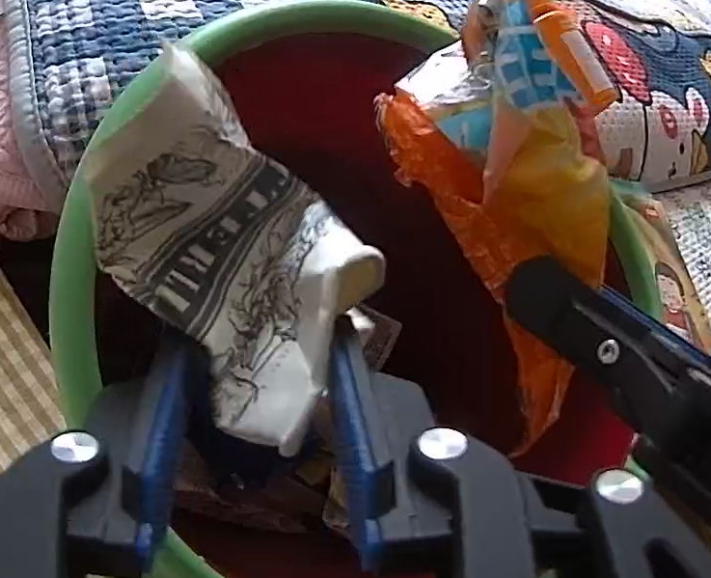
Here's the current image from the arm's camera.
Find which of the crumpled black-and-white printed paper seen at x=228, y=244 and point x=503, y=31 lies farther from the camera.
point x=503, y=31
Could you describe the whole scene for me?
The view looks down into a round bin with a red inside and a green rim, with some litter at the bottom. Black gripper parts with blue pads reach in from below and from the right, near a crumpled white item with black print and a shiny orange and yellow wrapper. Patterned fabrics, including a blue checked quilt and a cartoon print, lie around the bin.
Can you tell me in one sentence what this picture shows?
Dark gripper fingers with blue pads are around a crumpled black-and-white printed piece of trash over a red bin with a green rim, while an orange wrapper is held up on the right.
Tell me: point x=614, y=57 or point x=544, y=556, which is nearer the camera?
point x=544, y=556
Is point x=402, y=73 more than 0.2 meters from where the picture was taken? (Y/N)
Y
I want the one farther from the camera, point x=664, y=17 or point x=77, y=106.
point x=664, y=17
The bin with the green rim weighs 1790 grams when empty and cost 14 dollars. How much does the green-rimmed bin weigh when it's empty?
It weighs 1790 grams when empty.
